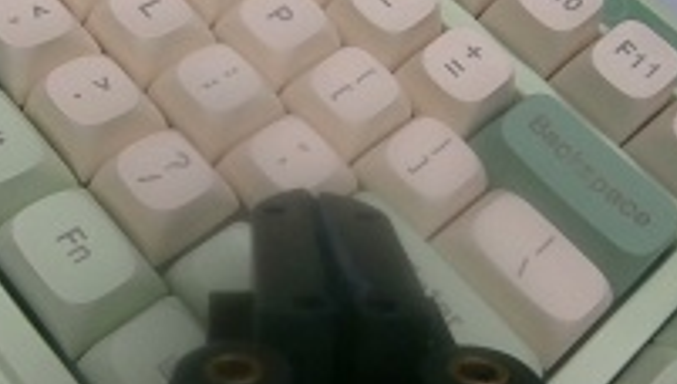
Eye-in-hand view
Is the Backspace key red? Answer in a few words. No, it's green.
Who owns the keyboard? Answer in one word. Unknown
Report the depth value at the keyboard at (244, 85). about 125 millimeters
What distance separates point (607, 180) from the camera? about 130 millimeters
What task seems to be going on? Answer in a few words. Pressing keyboard keys, apparently.
